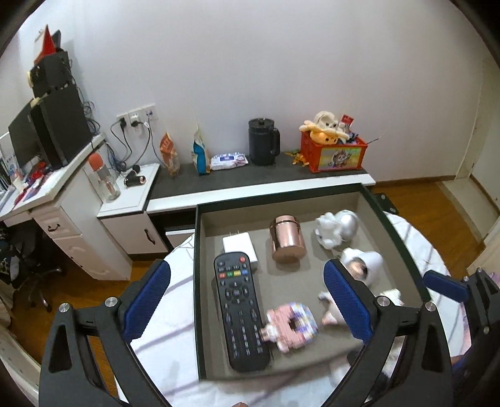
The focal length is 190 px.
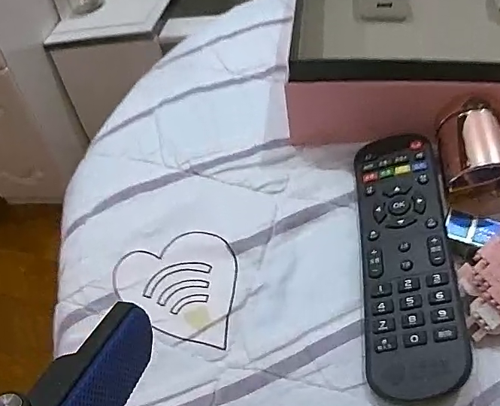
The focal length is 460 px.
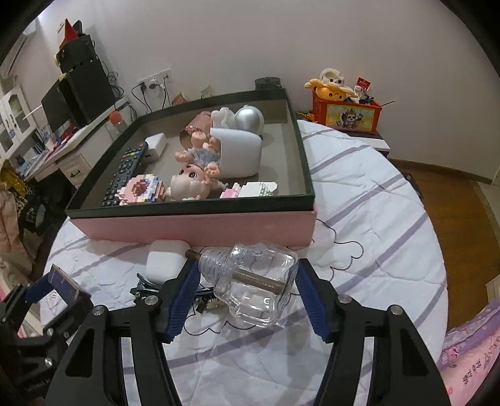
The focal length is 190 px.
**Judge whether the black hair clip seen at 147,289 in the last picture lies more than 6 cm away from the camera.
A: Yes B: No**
A

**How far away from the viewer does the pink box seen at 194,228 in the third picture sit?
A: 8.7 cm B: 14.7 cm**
B

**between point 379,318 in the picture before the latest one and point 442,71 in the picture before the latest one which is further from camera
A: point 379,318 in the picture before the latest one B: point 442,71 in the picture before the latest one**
B

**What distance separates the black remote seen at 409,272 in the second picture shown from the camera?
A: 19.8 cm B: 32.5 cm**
A

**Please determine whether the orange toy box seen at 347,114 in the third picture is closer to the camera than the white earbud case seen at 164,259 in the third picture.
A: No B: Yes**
A

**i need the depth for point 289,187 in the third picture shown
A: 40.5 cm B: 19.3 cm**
B

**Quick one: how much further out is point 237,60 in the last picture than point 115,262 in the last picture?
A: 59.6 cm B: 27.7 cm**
A

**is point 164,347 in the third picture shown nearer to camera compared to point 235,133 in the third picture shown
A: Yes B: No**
A

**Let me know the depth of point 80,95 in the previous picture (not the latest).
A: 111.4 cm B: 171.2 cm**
A

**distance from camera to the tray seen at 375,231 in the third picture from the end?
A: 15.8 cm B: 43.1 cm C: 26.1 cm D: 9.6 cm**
C

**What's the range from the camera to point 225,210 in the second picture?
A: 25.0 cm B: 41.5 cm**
A

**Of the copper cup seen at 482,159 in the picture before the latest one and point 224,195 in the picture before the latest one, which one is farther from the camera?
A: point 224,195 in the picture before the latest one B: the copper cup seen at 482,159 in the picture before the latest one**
A

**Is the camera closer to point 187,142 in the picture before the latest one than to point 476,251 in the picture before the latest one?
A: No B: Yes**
A

